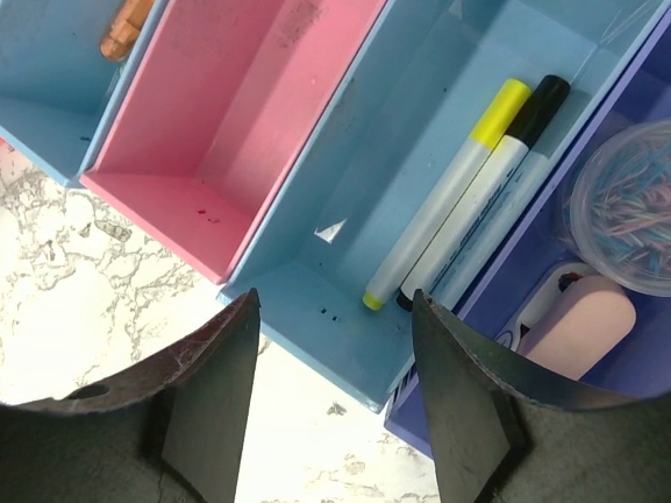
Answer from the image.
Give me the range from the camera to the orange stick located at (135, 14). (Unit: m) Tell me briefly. Maybe 0.223 m.
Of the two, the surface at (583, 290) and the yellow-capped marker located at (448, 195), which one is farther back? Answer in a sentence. It would be the yellow-capped marker located at (448, 195).
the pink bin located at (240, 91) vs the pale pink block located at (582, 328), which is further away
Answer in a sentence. The pink bin, it's more distant.
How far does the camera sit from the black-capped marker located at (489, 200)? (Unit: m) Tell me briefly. Depth: 0.204 m.
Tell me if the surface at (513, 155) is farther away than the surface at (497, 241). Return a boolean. true
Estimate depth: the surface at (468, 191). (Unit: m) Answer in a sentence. I'd estimate 0.204 m.
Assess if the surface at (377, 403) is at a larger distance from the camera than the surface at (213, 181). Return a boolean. false
